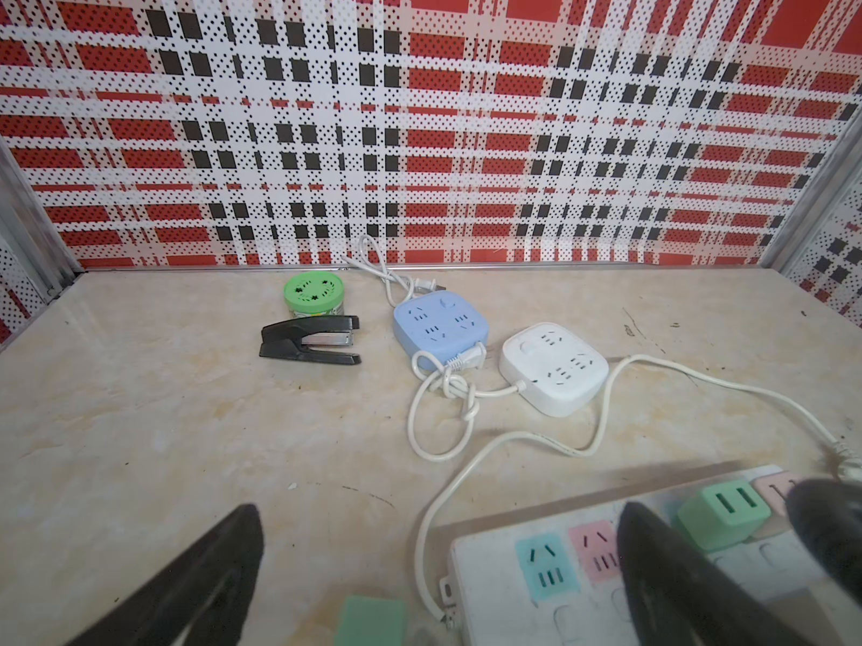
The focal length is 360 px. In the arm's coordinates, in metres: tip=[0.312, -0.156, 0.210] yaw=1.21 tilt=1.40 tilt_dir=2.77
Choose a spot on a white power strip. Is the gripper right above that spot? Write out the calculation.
White power strip: pixel (519, 609)
Where the gripper would land: below the picture
Error right in the picture ≈ 0.065 m
Error up in the picture ≈ 0.037 m
Picture right, in the arm's axes = (cos(yaw), sin(yaw)) = (cos(1.21), sin(1.21)) = (0.353, 0.936)
Picture up, in the arm's axes = (-sin(yaw), cos(yaw)) = (-0.936, 0.353)
Move = error right * picture right + error up * picture up = 0.065 * (0.353, 0.936) + 0.037 * (-0.936, 0.353) = (-0.012, 0.074) m
New position = tip + move = (0.312, -0.156) + (-0.012, 0.074) = (0.300, -0.082) m
Distance to move = sqrt((-0.012)^2 + 0.074^2) = 0.075 m
Lined up (within 0.02 m)? 0.075 >= 0.02, so no
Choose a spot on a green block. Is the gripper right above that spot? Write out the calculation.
Green block: pixel (727, 510)
Where the gripper would land: below the picture
Error right in the picture ≈ 0.201 m
Error up in the picture ≈ 0.076 m
Picture right, in the arm's axes = (cos(yaw), sin(yaw)) = (cos(1.21), sin(1.21)) = (0.353, 0.936)
Picture up, in the arm's axes = (-sin(yaw), cos(yaw)) = (-0.936, 0.353)
Move = error right * picture right + error up * picture up = 0.201 * (0.353, 0.936) + 0.076 * (-0.936, 0.353) = (0.000, 0.215) m
New position = tip + move = (0.312, -0.156) + (0.000, 0.215) = (0.312, 0.059) m
Distance to move = sqrt(0.000^2 + 0.215^2) = 0.215 m
Lined up (within 0.02 m)? 0.215 >= 0.02, so no
